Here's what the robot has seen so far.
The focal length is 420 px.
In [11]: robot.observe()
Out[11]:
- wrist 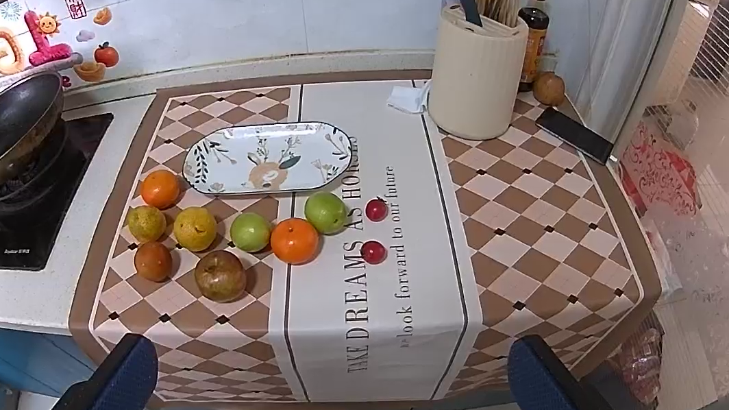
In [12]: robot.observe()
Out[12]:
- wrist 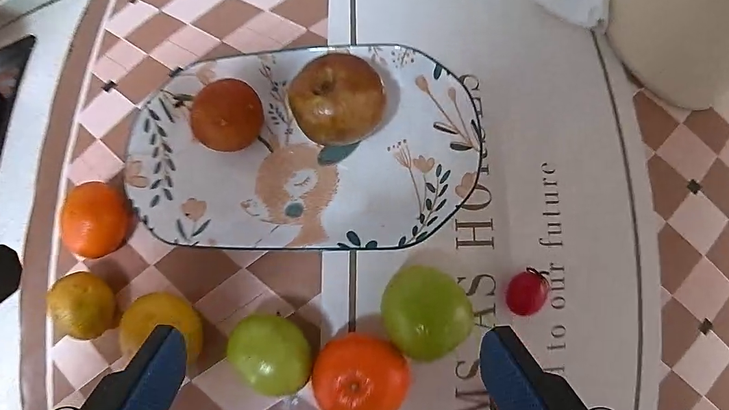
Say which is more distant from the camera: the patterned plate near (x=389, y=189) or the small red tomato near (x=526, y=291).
patterned plate
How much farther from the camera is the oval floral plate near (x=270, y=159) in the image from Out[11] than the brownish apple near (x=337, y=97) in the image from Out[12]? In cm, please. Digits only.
43.3
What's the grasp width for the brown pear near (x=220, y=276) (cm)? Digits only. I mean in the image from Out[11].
6.6
